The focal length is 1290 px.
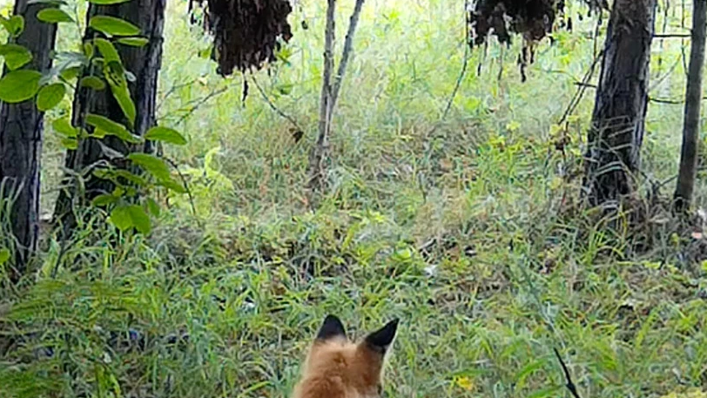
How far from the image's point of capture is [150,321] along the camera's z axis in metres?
5.96

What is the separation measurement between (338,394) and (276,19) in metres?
2.84

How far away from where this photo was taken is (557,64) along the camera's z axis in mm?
11599

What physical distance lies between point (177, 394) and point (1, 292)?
117cm

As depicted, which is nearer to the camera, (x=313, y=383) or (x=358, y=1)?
(x=313, y=383)

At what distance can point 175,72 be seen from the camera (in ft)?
35.4

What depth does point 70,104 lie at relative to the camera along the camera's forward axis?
27.3 feet

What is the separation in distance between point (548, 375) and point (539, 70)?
5396mm

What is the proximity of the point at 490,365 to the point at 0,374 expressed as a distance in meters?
2.19

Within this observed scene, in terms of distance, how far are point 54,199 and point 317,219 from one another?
71.3 inches

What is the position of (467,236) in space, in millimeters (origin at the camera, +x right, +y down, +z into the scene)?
(674, 225, 7778)

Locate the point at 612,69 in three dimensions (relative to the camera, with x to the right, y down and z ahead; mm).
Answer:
(1601, -802, 8201)

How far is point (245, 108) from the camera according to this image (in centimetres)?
1024

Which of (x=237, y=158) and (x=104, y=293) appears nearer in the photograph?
(x=104, y=293)

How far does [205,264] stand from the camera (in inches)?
285

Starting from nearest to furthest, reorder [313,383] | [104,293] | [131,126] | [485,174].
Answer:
[313,383] < [104,293] < [131,126] < [485,174]

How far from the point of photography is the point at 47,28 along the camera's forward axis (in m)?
5.94

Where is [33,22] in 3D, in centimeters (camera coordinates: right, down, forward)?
(-148, -82, 593)

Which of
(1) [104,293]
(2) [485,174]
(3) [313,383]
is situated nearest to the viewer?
(3) [313,383]

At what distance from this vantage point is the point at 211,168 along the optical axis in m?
8.98

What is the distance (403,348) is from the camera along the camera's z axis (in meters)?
6.00

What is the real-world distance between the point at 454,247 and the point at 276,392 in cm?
248

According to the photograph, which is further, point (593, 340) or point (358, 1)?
point (358, 1)
